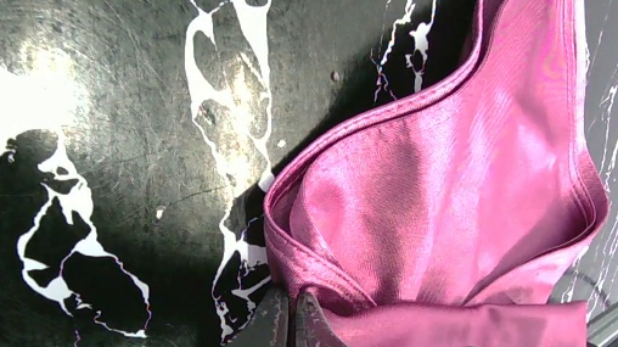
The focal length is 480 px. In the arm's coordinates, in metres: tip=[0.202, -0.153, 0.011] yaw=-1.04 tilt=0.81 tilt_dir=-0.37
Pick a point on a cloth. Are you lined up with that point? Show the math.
Cloth: at (433, 218)
Going straight down, the gripper lands at: (294, 302)
Offset right in the picture ≈ 0.067 m
Offset up in the picture ≈ 0.014 m
Picture right, in the arm's axes = (cos(yaw), sin(yaw)) = (cos(-1.04), sin(-1.04)) = (0.506, -0.862)
Picture up, in the arm's axes = (-sin(yaw), cos(yaw)) = (0.862, 0.506)
Move = offset right × picture right + offset up × picture up = 0.067 × (0.506, -0.862) + 0.014 × (0.862, 0.506) = (0.046, -0.051) m
Goal = tip + move = (0.202, -0.153) + (0.046, -0.051) = (0.248, -0.204) m
Length of the move = √(0.046² + (-0.051)²) = 0.069 m
Lined up (within 0.02 m)? 0.069 ≥ 0.02, so no
